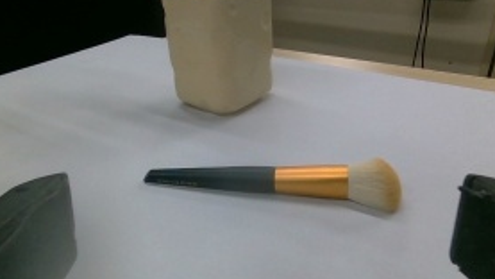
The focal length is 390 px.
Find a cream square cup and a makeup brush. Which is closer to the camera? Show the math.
Cream square cup: pixel (217, 22), depth ~ 32.2 cm
Makeup brush: pixel (365, 183), depth ~ 23.5 cm
Compare the depths: 23.5 < 32.2
Answer: makeup brush
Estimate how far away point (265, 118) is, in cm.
36.3
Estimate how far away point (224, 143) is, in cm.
32.7
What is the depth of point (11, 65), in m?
0.82
